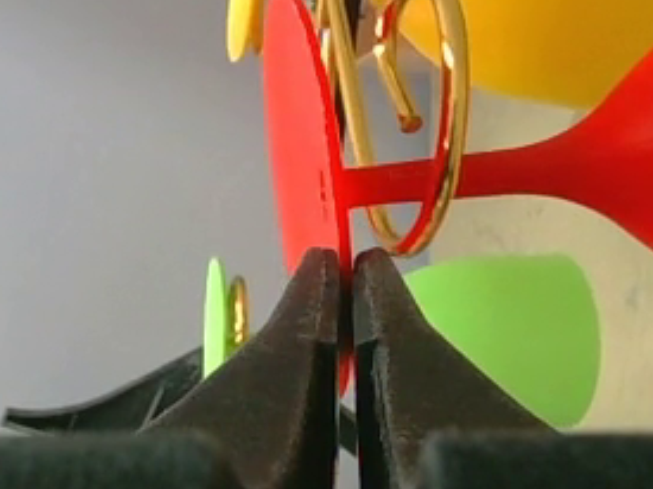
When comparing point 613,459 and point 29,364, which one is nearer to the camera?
point 613,459

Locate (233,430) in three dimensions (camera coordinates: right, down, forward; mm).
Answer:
(-8, 16, 81)

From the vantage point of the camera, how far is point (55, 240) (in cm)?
86.1

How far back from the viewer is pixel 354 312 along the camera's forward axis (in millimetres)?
121

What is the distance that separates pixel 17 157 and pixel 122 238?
11.9cm

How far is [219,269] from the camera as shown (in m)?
0.408

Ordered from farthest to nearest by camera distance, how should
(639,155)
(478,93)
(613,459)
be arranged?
(478,93)
(639,155)
(613,459)

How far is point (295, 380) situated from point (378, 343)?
14 mm

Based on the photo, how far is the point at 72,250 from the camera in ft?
2.837

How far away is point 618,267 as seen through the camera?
60.5 centimetres

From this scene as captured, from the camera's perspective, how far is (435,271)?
0.428m

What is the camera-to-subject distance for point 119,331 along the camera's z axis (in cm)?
87.5

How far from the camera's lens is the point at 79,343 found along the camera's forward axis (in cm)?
86.6

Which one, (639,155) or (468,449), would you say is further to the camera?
(639,155)

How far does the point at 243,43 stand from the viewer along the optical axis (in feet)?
1.155

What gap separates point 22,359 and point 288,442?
2.710 ft

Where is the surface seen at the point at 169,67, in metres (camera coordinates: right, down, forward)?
(-0.150, -0.170, 0.891)

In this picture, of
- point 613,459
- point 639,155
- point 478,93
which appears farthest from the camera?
point 478,93

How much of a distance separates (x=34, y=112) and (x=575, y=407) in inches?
24.02

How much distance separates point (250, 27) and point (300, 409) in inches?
11.01

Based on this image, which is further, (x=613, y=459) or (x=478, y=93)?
(x=478, y=93)

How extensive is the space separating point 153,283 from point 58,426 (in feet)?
1.181

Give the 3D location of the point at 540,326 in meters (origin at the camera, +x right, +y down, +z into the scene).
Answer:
(0.094, 0.036, 0.411)
